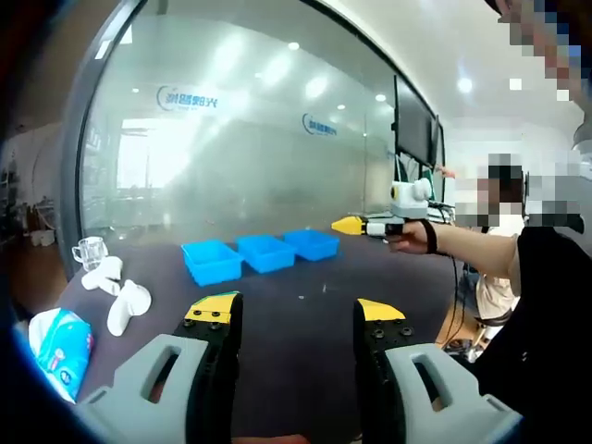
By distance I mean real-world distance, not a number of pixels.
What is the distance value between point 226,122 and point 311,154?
1.431 feet

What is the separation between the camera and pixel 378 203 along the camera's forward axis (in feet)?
4.52

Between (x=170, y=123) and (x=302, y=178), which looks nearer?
(x=170, y=123)

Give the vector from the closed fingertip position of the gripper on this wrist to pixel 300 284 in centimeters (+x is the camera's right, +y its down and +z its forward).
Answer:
(0.1, 11.0, 30.7)

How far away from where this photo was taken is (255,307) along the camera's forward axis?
32.7 cm

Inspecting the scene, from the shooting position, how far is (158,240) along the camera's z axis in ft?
1.82

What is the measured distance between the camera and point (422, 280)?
425 mm

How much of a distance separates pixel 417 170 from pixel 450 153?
2197mm

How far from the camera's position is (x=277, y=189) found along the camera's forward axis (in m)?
0.83

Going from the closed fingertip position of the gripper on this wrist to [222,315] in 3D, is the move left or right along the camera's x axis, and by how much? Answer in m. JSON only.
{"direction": "left", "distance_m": 0.035}

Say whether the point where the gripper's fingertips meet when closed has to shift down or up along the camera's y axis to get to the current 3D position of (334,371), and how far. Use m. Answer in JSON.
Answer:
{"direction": "down", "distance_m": 0.147}

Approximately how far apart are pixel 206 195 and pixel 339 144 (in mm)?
748

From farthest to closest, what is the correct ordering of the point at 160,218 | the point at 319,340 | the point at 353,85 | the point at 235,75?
the point at 353,85 → the point at 235,75 → the point at 160,218 → the point at 319,340

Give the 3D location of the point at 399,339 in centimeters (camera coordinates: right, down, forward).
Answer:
(4.2, 5.3, 6.3)

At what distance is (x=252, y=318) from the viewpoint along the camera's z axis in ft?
0.96

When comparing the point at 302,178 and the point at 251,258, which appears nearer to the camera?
the point at 251,258

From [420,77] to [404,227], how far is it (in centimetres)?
227.5

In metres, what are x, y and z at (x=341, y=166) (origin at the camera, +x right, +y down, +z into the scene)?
(0.230, -0.268, 1.061)

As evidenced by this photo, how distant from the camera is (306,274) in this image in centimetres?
48.9

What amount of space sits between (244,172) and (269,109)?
11.63 inches

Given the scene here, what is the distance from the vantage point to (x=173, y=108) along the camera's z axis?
0.50 m

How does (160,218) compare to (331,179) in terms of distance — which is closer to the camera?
(160,218)

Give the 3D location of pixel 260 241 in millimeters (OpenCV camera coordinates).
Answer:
(-130, 87, 619)

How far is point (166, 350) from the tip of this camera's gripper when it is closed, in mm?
91

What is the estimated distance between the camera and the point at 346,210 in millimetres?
1141

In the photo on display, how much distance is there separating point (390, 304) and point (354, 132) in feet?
3.40

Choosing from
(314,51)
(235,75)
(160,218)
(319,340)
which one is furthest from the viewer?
(314,51)
